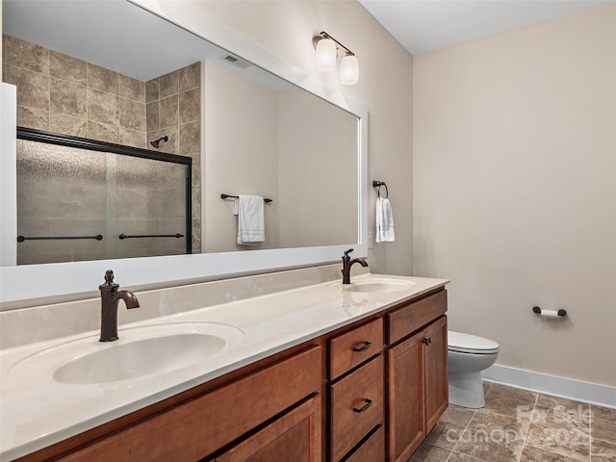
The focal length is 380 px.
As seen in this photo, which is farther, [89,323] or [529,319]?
[529,319]

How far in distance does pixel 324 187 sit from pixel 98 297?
1.29 meters

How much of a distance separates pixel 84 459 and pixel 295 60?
181 centimetres

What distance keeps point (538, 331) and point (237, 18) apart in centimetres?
269

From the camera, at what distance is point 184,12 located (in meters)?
1.36

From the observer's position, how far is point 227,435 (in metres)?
0.82

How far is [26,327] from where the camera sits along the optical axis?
955 millimetres

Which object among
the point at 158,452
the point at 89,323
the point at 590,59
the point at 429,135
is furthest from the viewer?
the point at 429,135

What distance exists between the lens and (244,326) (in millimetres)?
1136

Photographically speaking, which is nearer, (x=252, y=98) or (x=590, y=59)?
(x=252, y=98)

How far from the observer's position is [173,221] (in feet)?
4.34

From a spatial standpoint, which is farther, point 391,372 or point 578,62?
point 578,62

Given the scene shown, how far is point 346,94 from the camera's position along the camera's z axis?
2307 mm

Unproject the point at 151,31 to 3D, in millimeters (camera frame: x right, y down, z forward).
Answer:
(-519, -663, 1276)

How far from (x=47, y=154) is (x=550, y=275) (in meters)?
2.89

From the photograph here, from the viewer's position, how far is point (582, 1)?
7.83 feet

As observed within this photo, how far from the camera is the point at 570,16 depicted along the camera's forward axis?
2537mm

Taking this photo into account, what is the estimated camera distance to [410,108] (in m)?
3.12

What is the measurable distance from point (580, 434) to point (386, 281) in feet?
4.38

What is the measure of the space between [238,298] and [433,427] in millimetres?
1306

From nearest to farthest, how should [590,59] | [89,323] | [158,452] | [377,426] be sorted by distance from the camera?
1. [158,452]
2. [89,323]
3. [377,426]
4. [590,59]

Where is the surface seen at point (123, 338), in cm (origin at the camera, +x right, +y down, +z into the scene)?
(-49, 29, 102)

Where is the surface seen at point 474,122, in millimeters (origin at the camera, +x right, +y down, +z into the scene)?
(1258, -816, 2896)
